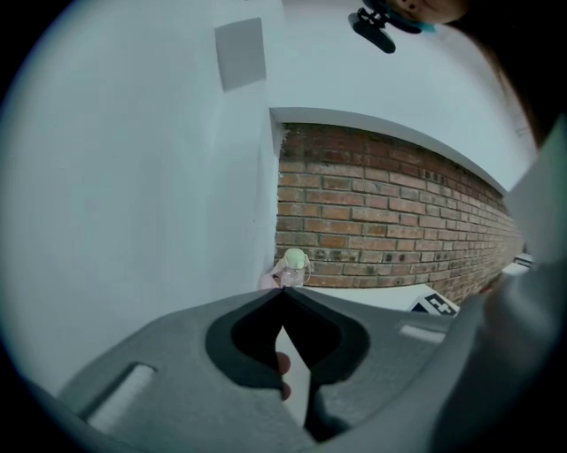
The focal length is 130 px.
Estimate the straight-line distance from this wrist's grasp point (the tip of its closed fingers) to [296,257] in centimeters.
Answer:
31.1

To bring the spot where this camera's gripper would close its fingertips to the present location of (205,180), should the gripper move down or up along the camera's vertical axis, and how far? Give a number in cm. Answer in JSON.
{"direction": "up", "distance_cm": 17.2}

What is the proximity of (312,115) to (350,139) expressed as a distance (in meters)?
0.20

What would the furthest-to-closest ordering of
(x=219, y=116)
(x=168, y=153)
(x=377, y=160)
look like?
1. (x=377, y=160)
2. (x=219, y=116)
3. (x=168, y=153)

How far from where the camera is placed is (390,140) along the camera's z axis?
0.45 metres

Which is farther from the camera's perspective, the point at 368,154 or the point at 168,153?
the point at 368,154

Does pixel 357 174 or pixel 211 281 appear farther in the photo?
pixel 357 174

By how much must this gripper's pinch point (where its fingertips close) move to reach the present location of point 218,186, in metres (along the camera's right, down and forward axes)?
(-0.182, -0.155, 0.222)

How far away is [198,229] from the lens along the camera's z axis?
34.4 centimetres

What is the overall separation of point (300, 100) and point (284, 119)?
0.320ft

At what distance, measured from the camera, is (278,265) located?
437 millimetres

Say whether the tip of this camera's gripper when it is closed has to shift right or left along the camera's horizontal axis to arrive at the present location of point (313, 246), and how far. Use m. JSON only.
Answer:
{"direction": "right", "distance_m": 0.112}

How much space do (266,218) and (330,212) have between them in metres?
0.25

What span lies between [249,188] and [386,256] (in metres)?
0.61

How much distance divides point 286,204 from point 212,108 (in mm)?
415

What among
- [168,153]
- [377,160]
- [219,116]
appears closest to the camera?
[168,153]

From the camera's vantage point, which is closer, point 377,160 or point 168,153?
point 168,153

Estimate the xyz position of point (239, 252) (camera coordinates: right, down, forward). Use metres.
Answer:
(-0.116, 0.076, 0.341)

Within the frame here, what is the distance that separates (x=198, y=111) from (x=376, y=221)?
73.2 cm

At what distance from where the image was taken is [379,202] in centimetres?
48.2

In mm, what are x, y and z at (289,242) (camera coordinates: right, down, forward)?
(24, 76, 531)

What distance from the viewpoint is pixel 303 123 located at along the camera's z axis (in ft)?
1.58

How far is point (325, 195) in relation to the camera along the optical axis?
1.649 ft

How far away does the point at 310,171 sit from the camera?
0.50m

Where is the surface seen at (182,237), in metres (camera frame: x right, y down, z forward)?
(-0.288, 0.039, 0.328)

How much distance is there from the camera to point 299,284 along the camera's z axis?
43.0 cm

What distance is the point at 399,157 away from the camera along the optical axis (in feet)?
1.48
